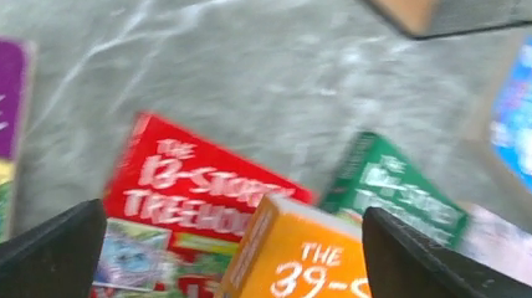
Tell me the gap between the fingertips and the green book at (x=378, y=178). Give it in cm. roughly 24.4 cm
